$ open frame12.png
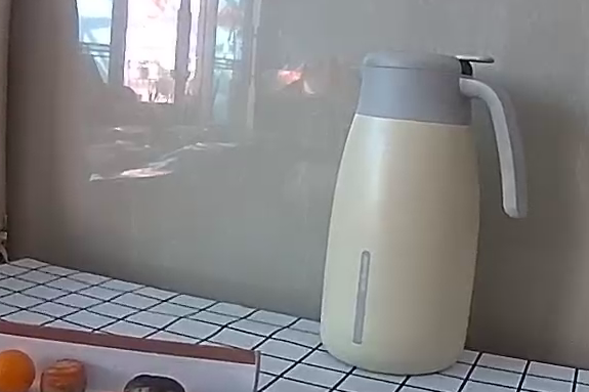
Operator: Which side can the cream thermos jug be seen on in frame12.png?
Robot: right
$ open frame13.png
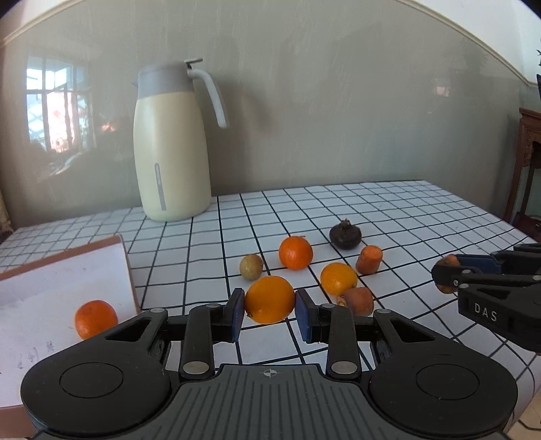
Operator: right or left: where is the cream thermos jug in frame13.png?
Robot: left
